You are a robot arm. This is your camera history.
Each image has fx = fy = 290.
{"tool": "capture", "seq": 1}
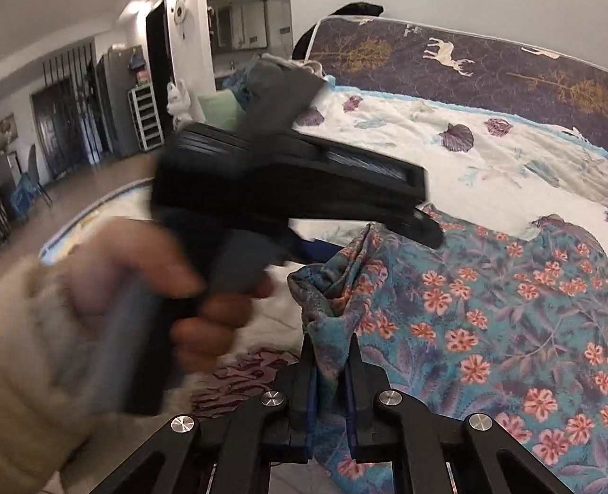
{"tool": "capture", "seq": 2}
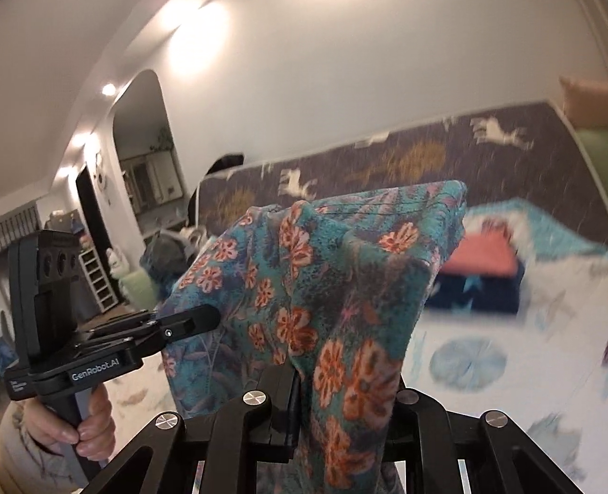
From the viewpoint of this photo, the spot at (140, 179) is 347 cm away.
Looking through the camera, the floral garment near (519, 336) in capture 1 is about 14 cm away.
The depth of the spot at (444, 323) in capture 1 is 16 cm.
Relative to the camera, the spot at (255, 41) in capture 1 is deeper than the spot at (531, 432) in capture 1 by 289 cm.
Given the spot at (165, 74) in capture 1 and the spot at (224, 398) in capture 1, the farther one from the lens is the spot at (165, 74) in capture 1.
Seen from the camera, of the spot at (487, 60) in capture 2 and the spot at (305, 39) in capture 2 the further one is the spot at (305, 39) in capture 2.
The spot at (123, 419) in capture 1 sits 15 cm from the camera.
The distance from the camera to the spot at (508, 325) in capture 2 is 37 cm.
